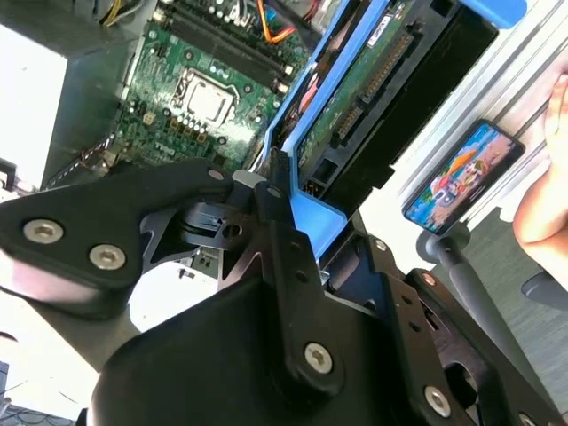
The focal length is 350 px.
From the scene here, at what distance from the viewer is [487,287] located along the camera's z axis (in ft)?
5.605

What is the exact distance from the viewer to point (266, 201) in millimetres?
109

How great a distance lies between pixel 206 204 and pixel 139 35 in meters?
0.382

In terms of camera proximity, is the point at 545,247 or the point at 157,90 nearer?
the point at 157,90

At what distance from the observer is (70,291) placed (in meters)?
0.062

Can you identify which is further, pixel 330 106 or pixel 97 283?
pixel 330 106

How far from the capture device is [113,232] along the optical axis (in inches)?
2.84

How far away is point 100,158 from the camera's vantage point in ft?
1.374

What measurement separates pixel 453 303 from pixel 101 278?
98 millimetres

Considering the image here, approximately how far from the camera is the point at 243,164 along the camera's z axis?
0.458 m

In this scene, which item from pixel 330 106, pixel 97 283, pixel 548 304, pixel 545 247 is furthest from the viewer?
pixel 548 304

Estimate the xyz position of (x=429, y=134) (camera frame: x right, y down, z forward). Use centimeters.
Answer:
(19.2, -10.0, 45.8)

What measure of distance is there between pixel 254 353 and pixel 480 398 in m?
0.060

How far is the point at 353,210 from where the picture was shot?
13.1 centimetres

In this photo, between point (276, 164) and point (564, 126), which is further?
point (564, 126)

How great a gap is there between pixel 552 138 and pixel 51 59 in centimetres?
55.0

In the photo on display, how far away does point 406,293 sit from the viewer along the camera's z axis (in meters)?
0.096

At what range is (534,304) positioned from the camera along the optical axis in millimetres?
1762

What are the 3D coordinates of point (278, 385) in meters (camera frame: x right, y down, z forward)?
(-0.001, 0.031, 0.062)

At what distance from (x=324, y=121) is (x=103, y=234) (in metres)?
0.094

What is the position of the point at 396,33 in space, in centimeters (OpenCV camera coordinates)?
(3.4, -5.3, 10.5)

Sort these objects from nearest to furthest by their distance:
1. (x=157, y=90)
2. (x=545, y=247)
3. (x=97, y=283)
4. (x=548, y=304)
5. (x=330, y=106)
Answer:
(x=97, y=283) → (x=330, y=106) → (x=157, y=90) → (x=545, y=247) → (x=548, y=304)

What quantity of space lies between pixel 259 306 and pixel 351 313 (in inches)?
0.97
